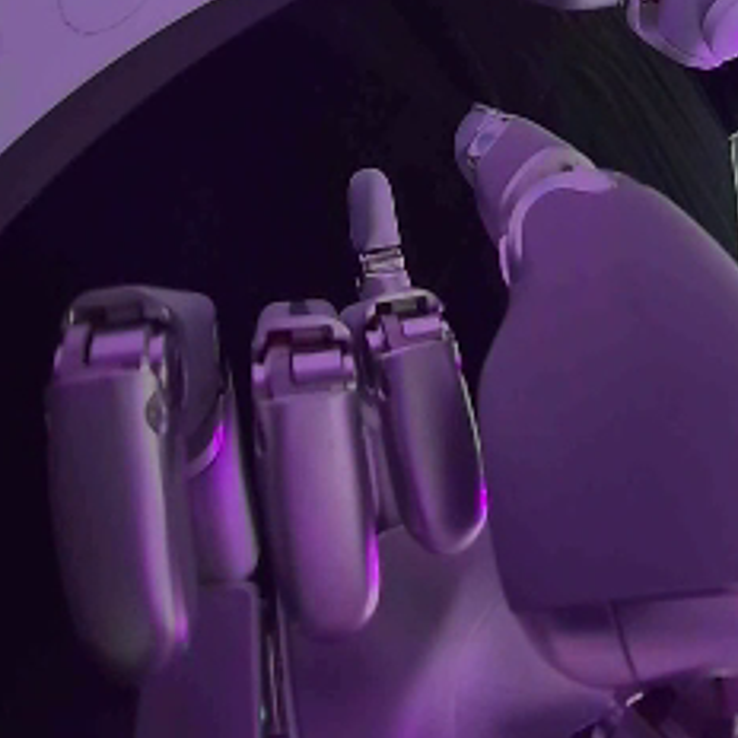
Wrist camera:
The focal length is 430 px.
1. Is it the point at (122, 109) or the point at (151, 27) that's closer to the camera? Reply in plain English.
The point at (151, 27) is nearer.
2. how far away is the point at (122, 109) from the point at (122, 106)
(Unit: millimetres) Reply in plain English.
Roughly 4 mm.
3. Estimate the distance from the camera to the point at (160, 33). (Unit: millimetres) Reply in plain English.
I'd estimate 214 mm.
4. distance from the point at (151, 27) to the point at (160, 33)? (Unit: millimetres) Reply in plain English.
About 26 mm, straight-line.
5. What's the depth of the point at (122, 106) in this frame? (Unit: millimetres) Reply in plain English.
I'd estimate 236 mm.
